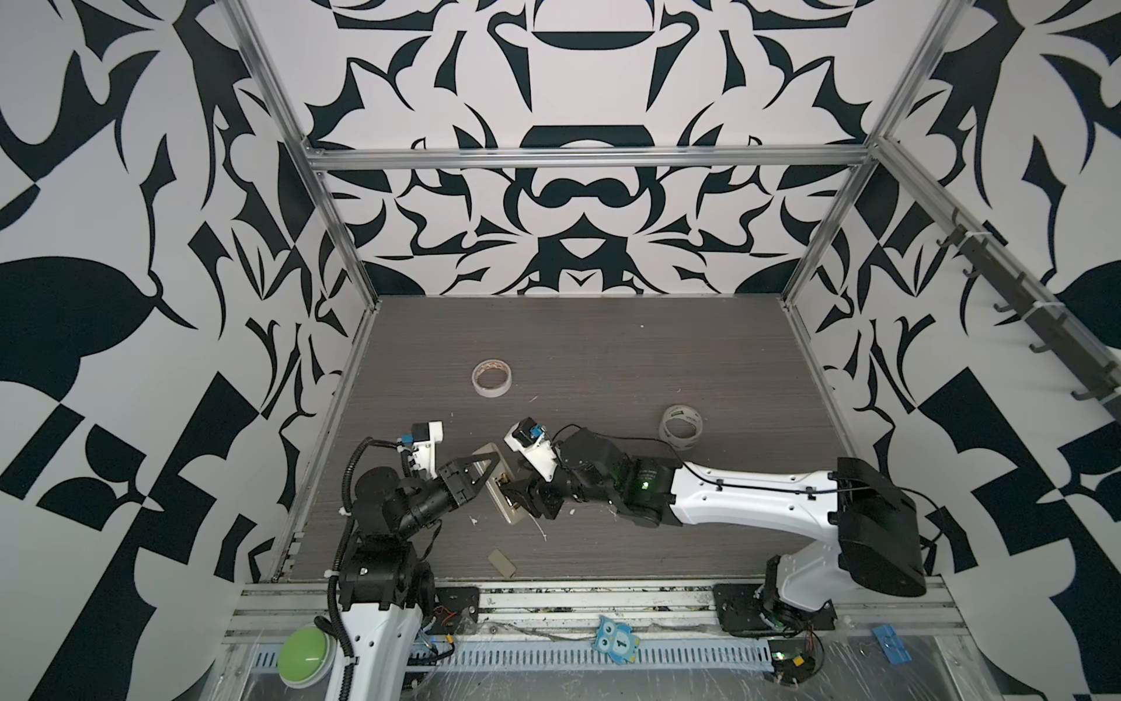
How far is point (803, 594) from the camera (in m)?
0.604
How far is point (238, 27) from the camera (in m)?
0.745
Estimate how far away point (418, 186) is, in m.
1.016
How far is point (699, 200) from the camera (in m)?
1.056
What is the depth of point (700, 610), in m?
0.766
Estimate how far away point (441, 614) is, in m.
0.734
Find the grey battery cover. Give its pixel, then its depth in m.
(495, 557), 0.811 m
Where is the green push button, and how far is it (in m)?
(303, 659), 0.703 m
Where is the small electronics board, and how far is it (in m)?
(793, 661), 0.715 m
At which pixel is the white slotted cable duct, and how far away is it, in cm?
(754, 655), 71.8 cm
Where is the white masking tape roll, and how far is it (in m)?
(491, 378), 1.052 m
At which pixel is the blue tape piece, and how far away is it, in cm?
(886, 635), 71.4 cm
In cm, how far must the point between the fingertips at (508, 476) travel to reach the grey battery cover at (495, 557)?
19.5
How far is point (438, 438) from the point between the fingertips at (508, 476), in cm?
13.1
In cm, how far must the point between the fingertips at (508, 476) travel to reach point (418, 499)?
14.7
